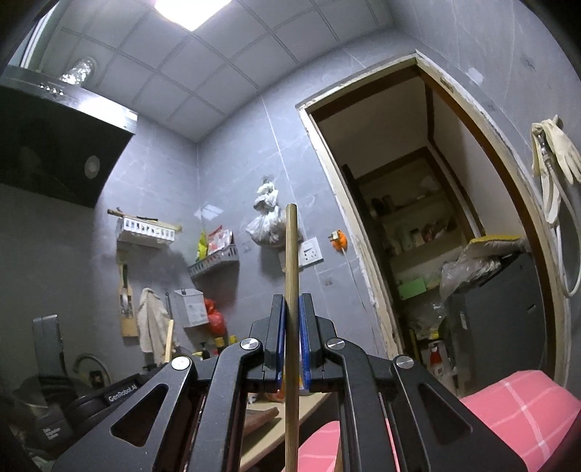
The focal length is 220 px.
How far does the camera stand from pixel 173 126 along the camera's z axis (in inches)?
47.66

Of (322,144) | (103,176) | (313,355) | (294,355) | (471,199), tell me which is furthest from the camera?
(471,199)

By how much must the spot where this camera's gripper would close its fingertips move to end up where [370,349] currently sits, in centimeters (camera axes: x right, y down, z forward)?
(27.4, 32.1, 51.9)

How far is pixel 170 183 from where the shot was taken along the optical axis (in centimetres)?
109.2

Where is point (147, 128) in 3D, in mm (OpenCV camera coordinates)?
(-866, -701, 1041)

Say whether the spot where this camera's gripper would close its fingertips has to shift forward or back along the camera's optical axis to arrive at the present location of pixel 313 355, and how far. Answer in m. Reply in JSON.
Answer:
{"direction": "back", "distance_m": 0.052}

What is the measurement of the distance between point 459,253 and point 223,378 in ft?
6.894

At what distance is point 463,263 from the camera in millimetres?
913

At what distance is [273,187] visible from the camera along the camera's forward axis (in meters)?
0.925

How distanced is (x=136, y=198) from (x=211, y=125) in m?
0.770

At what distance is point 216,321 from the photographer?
926mm

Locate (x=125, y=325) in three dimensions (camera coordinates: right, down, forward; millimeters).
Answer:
(-601, 307, 620)

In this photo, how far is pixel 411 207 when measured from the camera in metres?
1.801

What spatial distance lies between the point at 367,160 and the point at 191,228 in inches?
66.43

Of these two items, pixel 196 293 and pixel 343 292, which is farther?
pixel 196 293

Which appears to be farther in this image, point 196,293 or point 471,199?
point 471,199

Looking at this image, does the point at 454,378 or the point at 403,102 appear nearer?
the point at 454,378

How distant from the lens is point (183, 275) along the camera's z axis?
96.8cm

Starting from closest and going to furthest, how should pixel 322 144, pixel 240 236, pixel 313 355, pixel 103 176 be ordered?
pixel 313 355 < pixel 103 176 < pixel 322 144 < pixel 240 236

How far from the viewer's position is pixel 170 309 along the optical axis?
83.2 centimetres

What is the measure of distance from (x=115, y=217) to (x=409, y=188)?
7.278ft

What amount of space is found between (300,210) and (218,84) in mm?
956

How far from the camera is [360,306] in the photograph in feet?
2.290

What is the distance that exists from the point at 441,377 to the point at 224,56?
8.104ft

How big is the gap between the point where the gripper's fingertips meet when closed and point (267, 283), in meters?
0.781

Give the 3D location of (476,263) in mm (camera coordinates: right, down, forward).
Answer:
(979, 108, 848)

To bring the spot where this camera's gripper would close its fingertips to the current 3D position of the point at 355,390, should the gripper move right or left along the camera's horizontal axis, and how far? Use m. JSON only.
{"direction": "right", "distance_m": 0.019}
